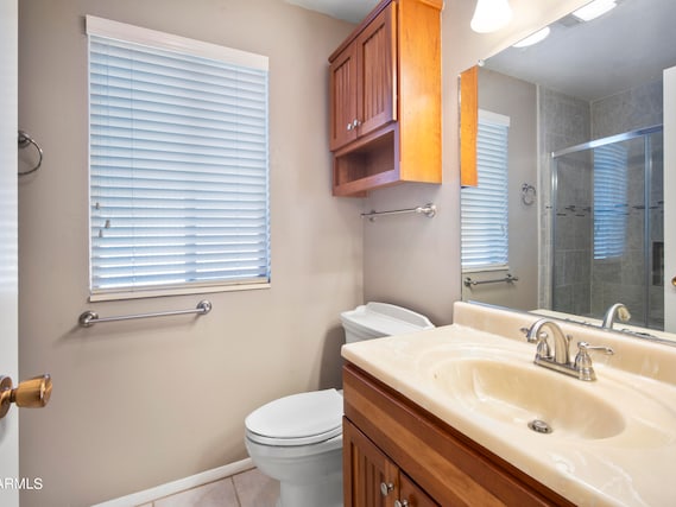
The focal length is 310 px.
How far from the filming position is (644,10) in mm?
823

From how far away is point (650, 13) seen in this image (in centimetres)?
81

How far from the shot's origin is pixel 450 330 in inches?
47.2

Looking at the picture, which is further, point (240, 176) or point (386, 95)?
point (240, 176)

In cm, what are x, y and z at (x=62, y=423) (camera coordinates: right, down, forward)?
(-115, 71, 131)

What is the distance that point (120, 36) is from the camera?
54.2 inches

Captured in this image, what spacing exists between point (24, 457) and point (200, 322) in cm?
81

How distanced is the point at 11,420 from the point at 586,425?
1.16 m

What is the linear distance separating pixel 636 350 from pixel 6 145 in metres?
1.45

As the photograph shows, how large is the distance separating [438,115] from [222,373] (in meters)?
1.60

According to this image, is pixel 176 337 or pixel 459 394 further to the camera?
pixel 176 337

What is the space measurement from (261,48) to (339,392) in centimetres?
184

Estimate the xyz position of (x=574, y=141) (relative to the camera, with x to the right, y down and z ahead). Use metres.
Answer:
(0.72, -0.34, 0.96)

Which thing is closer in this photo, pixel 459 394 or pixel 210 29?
pixel 459 394

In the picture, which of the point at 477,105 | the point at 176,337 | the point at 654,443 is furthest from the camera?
the point at 176,337

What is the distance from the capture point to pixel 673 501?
0.40 m

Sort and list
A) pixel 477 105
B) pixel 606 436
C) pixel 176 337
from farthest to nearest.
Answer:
1. pixel 176 337
2. pixel 477 105
3. pixel 606 436

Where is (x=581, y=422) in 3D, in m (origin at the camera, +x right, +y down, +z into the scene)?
(0.56, 0.39, 0.72)

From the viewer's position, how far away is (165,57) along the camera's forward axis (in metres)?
1.48

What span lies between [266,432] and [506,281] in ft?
3.56

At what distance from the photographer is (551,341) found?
915 millimetres

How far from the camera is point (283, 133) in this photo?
1722 mm

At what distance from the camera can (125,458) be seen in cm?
141
